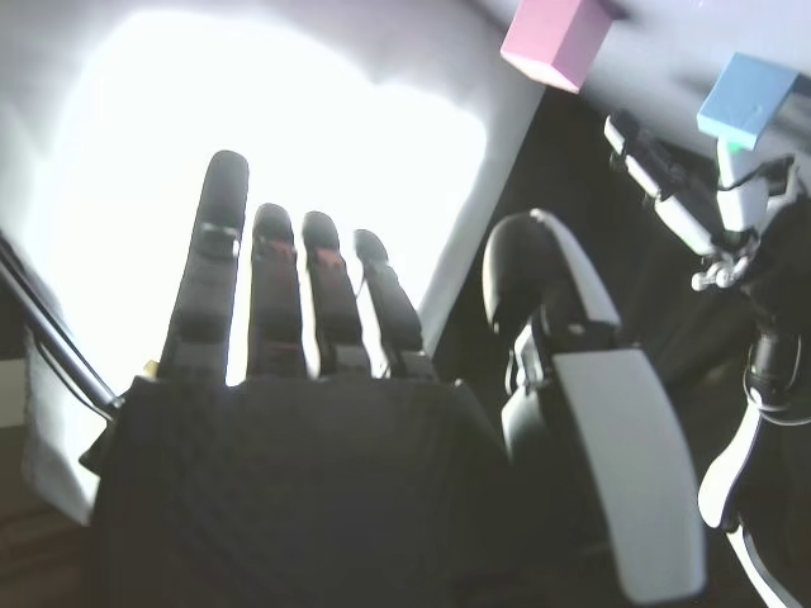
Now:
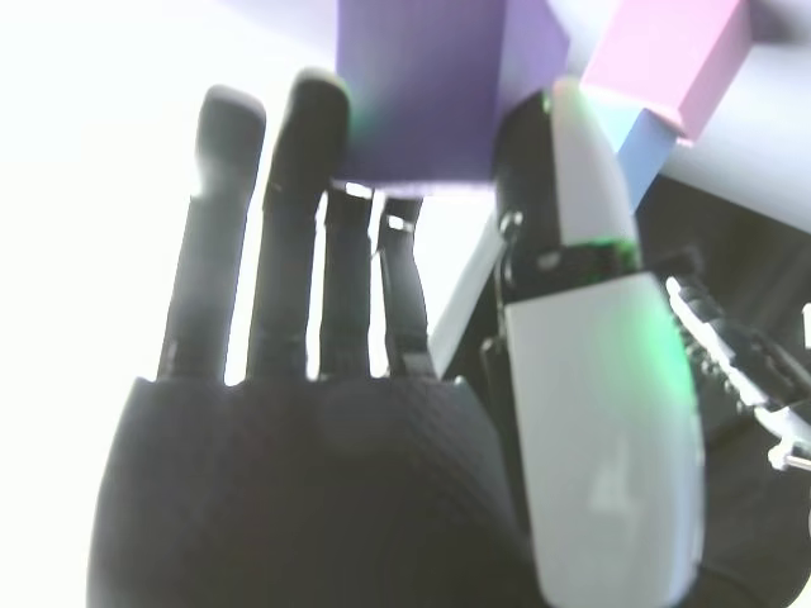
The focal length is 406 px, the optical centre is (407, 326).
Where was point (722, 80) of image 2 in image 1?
[590, 45]
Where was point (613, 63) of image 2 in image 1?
[518, 40]
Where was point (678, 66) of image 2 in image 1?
[552, 38]
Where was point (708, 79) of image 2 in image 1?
[575, 45]
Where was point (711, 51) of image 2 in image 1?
[570, 27]
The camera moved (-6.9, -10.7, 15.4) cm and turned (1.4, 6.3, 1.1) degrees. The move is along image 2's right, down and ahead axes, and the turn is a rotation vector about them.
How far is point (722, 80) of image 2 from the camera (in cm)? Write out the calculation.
Same point in image 1: (590, 45)
Lens distortion: too large to triangulate
Depth by eye ≈ 23.5 cm
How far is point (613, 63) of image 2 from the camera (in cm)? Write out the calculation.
Same point in image 1: (518, 40)
Lens distortion: too large to triangulate
Depth by eye ≈ 24.3 cm
